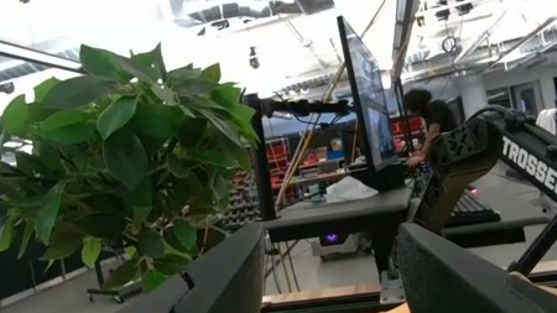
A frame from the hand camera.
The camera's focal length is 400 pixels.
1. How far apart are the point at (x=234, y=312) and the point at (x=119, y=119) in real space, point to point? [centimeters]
~20.8 cm
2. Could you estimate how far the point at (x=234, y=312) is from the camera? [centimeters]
Around 7.4 cm.
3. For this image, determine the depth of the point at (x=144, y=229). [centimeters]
30.0 cm or so.
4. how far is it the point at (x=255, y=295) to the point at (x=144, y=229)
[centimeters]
23.1 cm
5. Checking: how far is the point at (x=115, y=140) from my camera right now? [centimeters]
Depth: 26.9 cm.
